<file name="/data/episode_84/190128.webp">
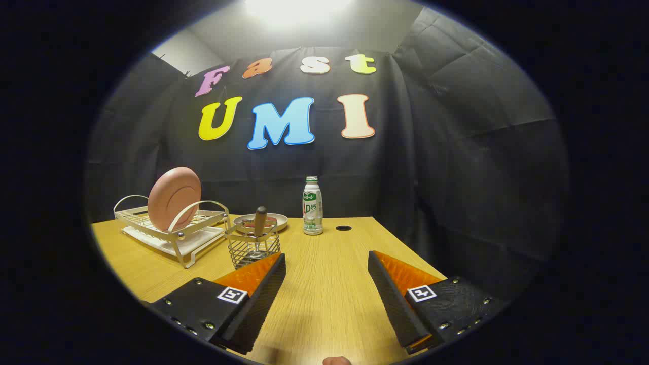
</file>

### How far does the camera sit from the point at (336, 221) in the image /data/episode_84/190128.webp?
0.674 meters

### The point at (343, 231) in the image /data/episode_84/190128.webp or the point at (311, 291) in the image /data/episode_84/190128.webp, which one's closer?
The point at (311, 291) in the image /data/episode_84/190128.webp

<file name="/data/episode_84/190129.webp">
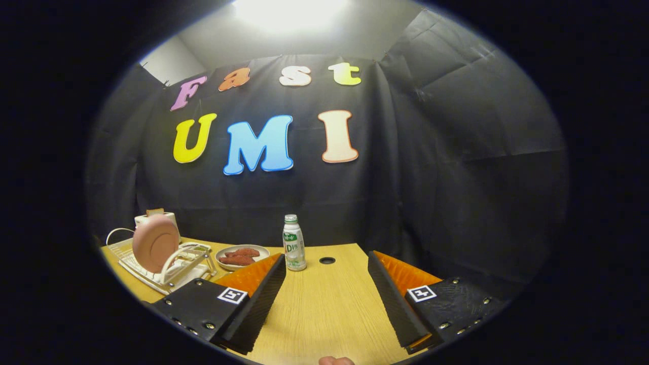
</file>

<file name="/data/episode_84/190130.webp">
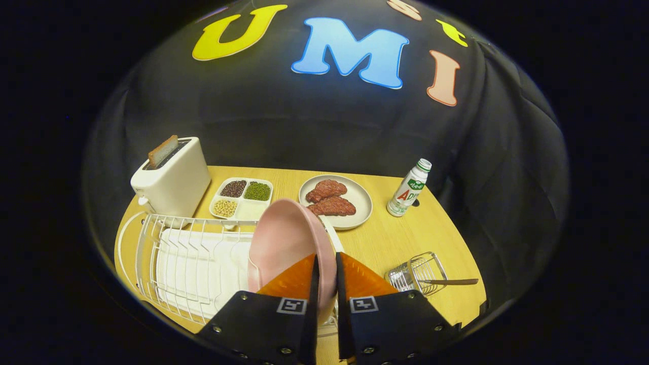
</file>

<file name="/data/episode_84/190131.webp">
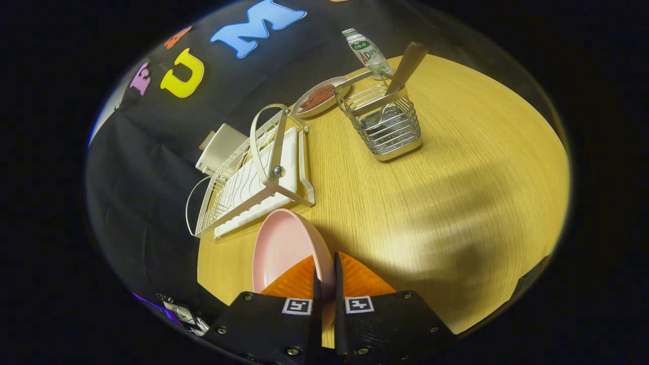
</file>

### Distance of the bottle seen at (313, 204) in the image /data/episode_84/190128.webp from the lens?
0.473 meters

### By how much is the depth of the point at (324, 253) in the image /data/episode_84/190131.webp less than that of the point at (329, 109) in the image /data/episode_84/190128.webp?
0.610 meters

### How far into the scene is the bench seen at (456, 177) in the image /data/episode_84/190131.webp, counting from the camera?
0.132 meters

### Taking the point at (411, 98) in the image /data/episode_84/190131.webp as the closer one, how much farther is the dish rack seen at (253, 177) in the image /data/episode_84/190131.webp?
0.170 meters

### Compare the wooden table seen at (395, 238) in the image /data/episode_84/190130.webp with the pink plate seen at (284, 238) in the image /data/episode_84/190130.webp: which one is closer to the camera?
The pink plate

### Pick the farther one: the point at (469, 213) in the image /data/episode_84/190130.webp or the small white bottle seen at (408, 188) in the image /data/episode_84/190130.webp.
The point at (469, 213) in the image /data/episode_84/190130.webp

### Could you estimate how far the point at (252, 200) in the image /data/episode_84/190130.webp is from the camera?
0.375 meters

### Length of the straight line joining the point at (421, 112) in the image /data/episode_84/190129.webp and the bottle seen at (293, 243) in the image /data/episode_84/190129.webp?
0.734 meters

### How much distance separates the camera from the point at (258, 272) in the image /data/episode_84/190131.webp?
0.206 meters

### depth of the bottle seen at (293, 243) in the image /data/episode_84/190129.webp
0.424 meters

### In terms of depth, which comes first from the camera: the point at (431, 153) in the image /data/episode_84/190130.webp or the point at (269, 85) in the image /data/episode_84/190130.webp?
The point at (269, 85) in the image /data/episode_84/190130.webp

